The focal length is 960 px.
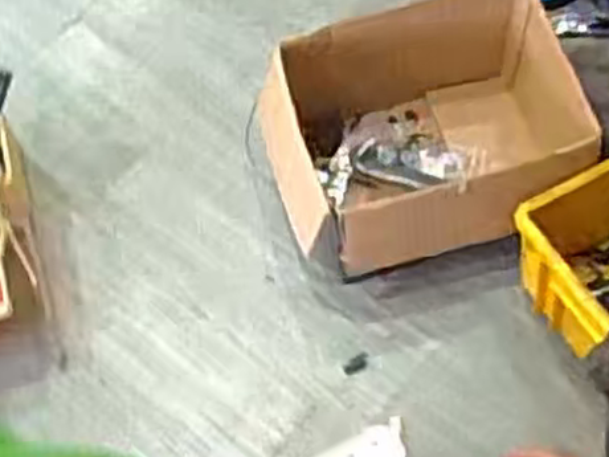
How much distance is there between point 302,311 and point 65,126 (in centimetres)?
50.7

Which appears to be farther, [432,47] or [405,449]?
[432,47]

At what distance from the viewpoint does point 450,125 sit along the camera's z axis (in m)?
1.491

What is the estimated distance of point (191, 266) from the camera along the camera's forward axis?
1442mm

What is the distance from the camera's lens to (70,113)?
5.150ft

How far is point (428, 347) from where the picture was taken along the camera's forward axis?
1.330m

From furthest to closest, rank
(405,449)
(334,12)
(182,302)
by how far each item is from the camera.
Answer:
1. (334,12)
2. (182,302)
3. (405,449)

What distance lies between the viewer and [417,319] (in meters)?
1.367

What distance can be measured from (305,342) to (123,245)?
0.320m

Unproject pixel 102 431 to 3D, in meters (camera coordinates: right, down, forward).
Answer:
(-0.277, 0.279, 1.317)

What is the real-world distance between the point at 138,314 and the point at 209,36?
522 millimetres

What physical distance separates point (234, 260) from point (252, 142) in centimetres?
21.3

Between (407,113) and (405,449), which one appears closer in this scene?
(405,449)

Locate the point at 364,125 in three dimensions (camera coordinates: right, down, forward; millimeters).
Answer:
(94, -160, 1487)

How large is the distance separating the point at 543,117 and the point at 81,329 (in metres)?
0.729

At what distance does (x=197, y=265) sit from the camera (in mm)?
1443

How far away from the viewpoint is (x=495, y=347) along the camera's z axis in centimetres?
131.8

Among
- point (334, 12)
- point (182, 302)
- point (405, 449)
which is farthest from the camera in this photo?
point (334, 12)

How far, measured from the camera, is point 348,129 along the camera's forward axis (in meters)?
1.485

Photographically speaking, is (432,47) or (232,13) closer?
(432,47)

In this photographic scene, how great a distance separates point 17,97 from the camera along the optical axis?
1568 millimetres

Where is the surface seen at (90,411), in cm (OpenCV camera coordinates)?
(-29.7, 25.4, 133.2)

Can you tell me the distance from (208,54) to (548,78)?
0.579 meters
